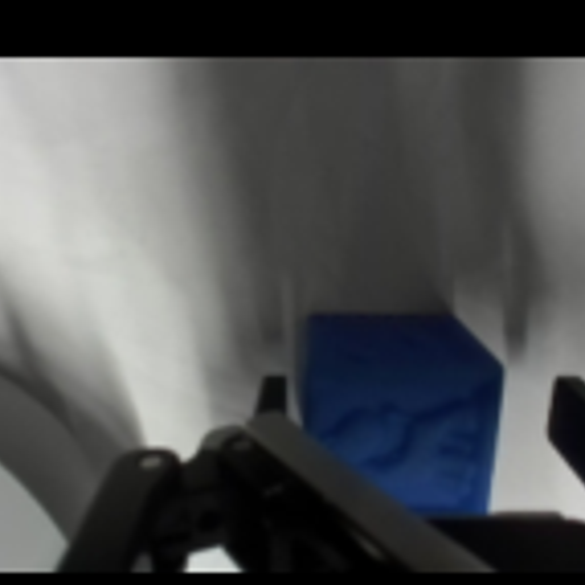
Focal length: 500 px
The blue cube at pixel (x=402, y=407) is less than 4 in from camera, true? nope
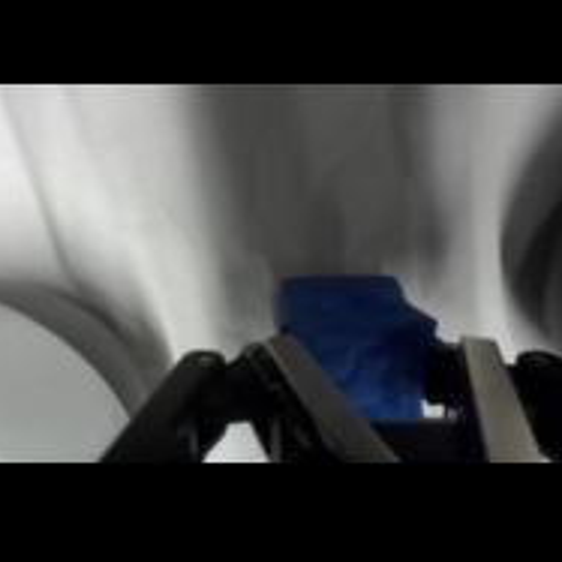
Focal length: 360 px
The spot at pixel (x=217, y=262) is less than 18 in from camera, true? yep
